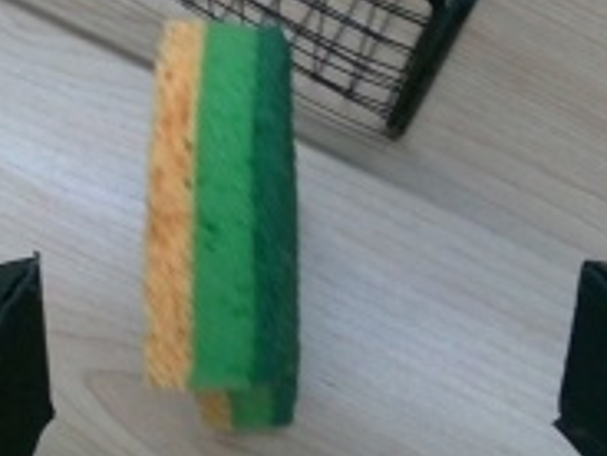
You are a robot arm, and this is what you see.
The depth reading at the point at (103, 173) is 9.2 in.
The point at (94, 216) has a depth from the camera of 9.1 in.
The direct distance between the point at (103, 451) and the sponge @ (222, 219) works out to 4.6 in.
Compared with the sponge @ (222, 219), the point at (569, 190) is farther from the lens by 4.4 in.
